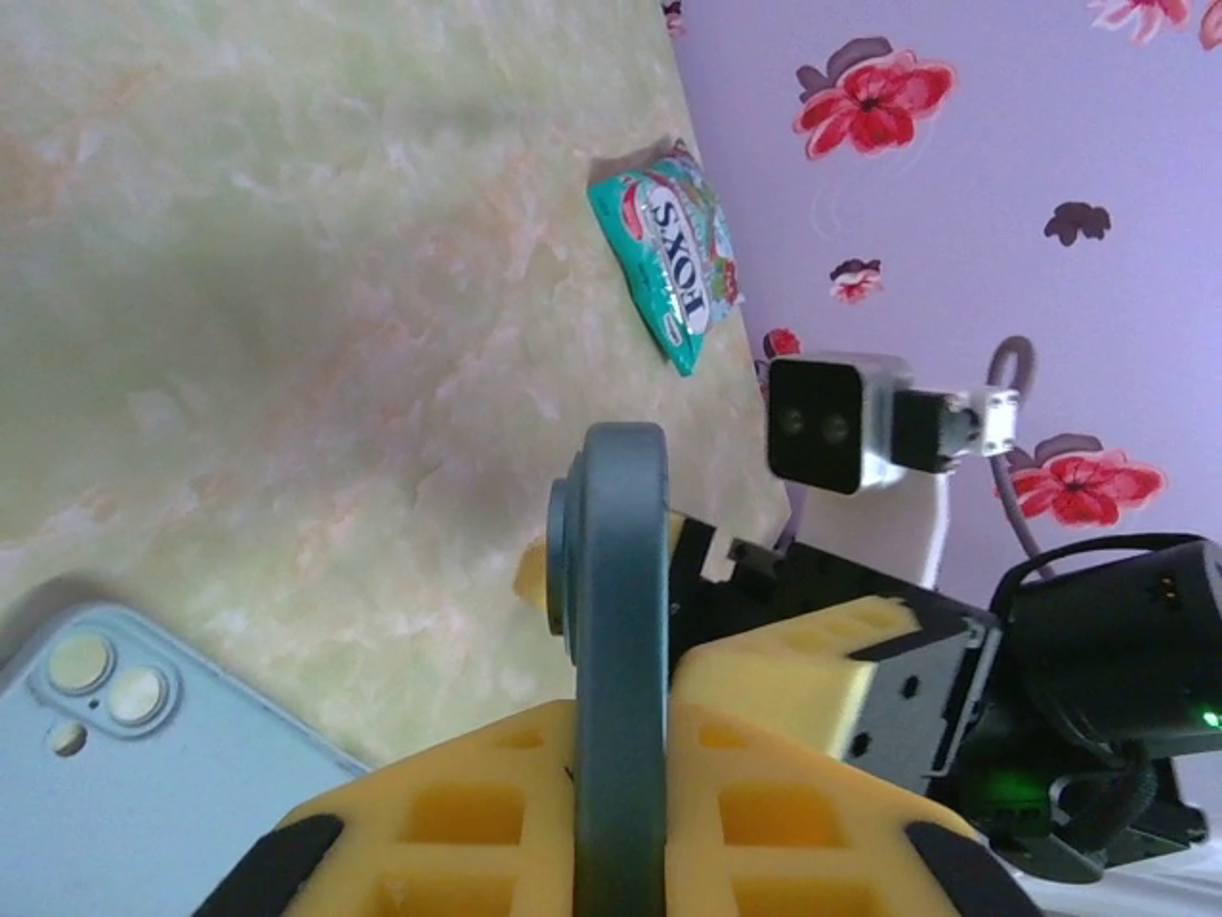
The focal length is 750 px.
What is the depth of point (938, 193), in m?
0.589
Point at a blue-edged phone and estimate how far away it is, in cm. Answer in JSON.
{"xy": [146, 765], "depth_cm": 20.1}
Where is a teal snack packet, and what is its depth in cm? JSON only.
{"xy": [659, 214], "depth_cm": 47.2}
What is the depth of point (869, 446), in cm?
21.8
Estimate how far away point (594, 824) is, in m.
0.059
